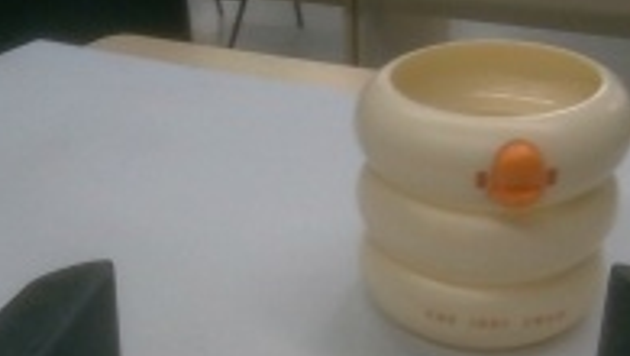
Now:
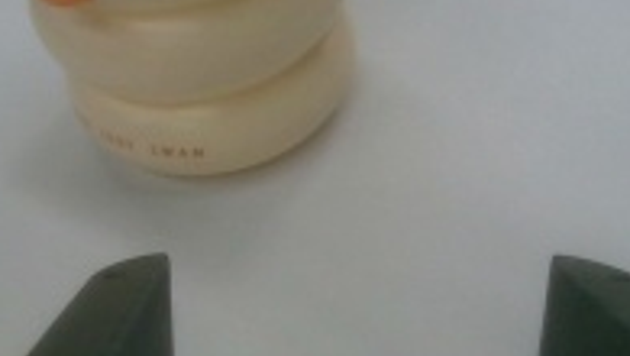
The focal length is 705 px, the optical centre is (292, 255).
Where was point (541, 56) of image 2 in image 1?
hidden
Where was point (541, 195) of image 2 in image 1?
hidden
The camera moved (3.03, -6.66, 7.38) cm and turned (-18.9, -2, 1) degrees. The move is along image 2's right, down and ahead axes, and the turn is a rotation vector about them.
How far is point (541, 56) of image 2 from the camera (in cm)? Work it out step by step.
In image 1: hidden, so can't triangulate
Depth ≈ 26.4 cm
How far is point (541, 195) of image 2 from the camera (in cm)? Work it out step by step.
In image 1: hidden, so can't triangulate
Depth ≈ 22.5 cm
